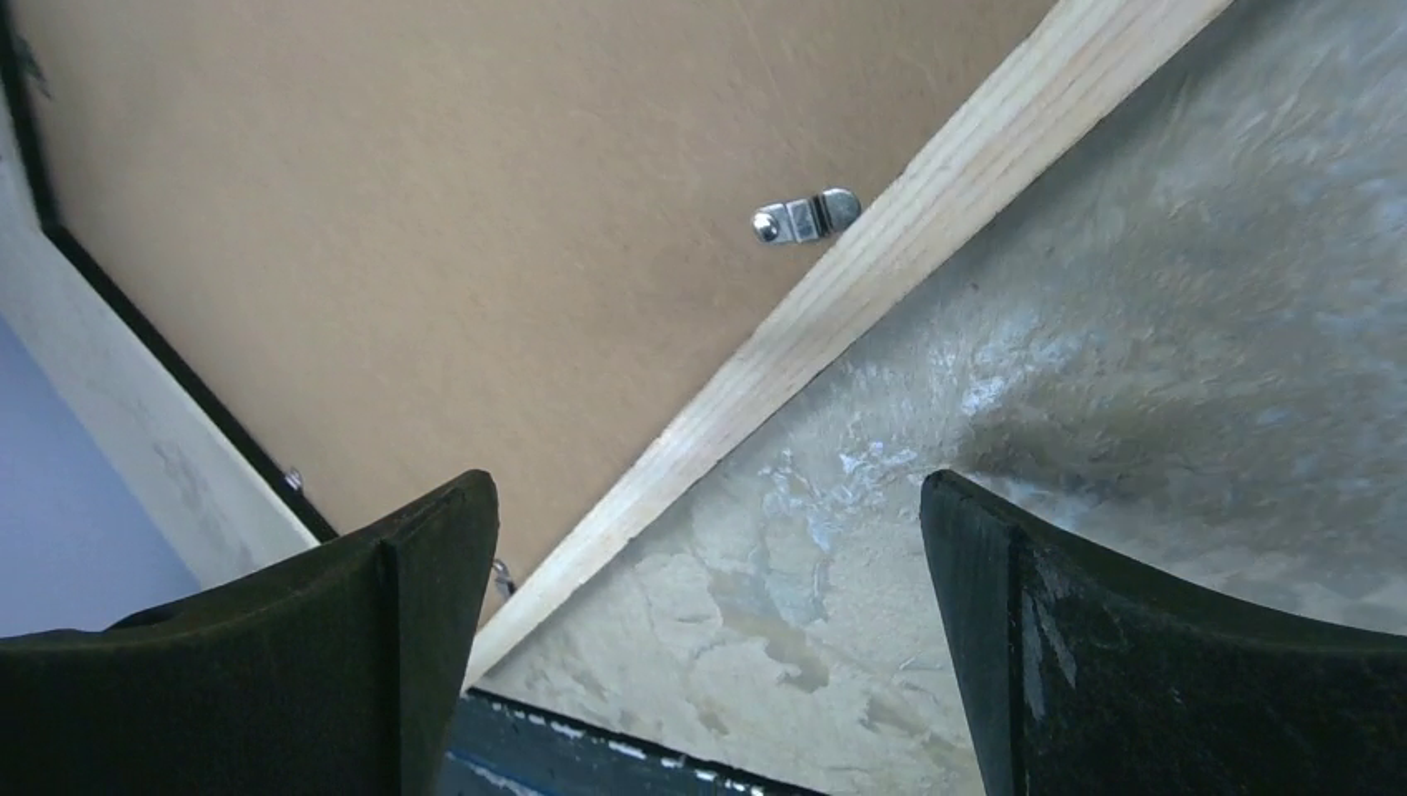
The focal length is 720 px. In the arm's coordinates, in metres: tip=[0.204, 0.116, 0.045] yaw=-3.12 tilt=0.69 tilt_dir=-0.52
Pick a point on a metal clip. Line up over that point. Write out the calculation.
Metal clip: at (803, 219)
Going straight down, the gripper lands at: (794, 410)
Error right in the picture ≈ 0.001 m
Error up in the picture ≈ 0.048 m
Picture right, in the arm's axes = (cos(yaw), sin(yaw)) = (cos(-3.12), sin(-3.12)) = (-1.000, -0.022)
Picture up, in the arm's axes = (-sin(yaw), cos(yaw)) = (0.022, -1.000)
Move = error right × picture right + error up × picture up = 0.001 × (-1.000, -0.022) + 0.048 × (0.022, -1.000) = (0.000, -0.048) m
New position = tip + move = (0.204, 0.116) + (0.000, -0.048) = (0.204, 0.068) m
Length of the move = √(0.000² + (-0.048)²) = 0.048 m
Lined up to begin with (within 0.02 m)? 0.048 ≥ 0.02, so no
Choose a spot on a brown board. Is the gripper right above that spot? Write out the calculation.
Brown board: at (412, 198)
Going straight down, the gripper lands at: (794, 410)
Error right in the picture ≈ -0.120 m
Error up in the picture ≈ 0.035 m
Picture right, in the arm's axes = (cos(yaw), sin(yaw)) = (cos(-3.12), sin(-3.12)) = (-1.000, -0.022)
Picture up, in the arm's axes = (-sin(yaw), cos(yaw)) = (0.022, -1.000)
Move = error right × picture right + error up × picture up = -0.120 × (-1.000, -0.022) + 0.035 × (0.022, -1.000) = (0.121, -0.032) m
New position = tip + move = (0.204, 0.116) + (0.121, -0.032) = (0.325, 0.084) m
Length of the move = √(0.121² + (-0.032)²) = 0.125 m
Lined up (within 0.02 m)? 0.125 ≥ 0.02, so no
